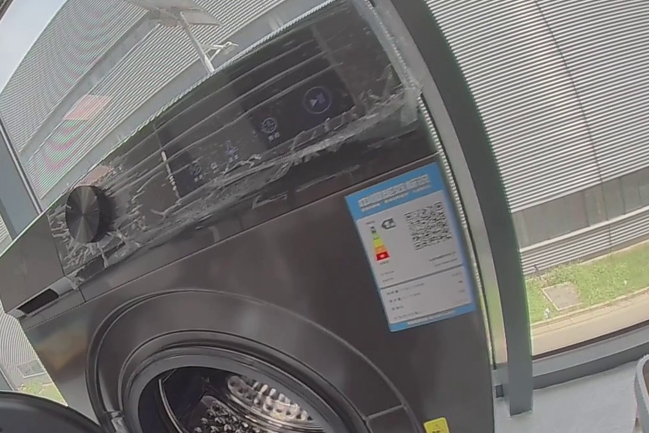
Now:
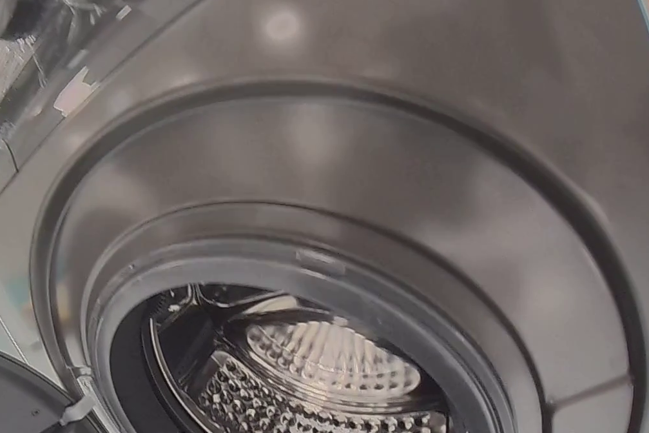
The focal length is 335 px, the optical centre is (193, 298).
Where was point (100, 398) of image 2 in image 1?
[128, 431]
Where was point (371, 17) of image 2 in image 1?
[251, 275]
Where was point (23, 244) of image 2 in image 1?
[82, 338]
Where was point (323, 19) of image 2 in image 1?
[233, 273]
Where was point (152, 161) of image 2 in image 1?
[165, 311]
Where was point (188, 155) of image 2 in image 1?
[182, 312]
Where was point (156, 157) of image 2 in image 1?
[167, 310]
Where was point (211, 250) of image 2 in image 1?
[194, 352]
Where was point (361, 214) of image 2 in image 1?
[256, 341]
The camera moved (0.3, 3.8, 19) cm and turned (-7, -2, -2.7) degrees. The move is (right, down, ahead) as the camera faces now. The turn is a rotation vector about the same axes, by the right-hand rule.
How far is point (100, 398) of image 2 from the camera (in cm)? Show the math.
In image 1: (128, 431)
Lens distortion: too large to triangulate
Depth ≈ 33.2 cm
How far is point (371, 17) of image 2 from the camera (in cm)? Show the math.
In image 1: (251, 275)
Lens distortion: too large to triangulate
Depth ≈ 7.7 cm
